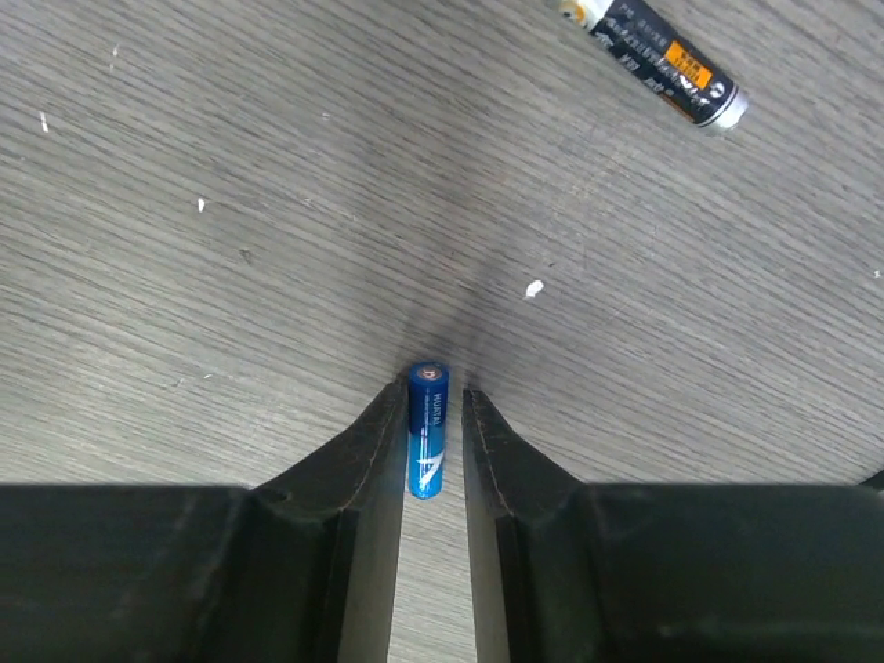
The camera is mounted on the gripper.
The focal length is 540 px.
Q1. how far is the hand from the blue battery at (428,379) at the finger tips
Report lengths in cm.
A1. 1.2

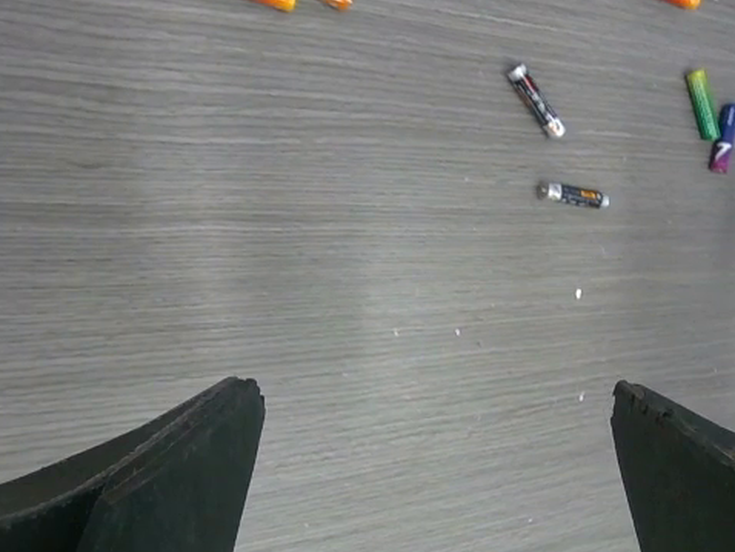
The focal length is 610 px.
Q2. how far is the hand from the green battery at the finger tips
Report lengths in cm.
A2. 30.5

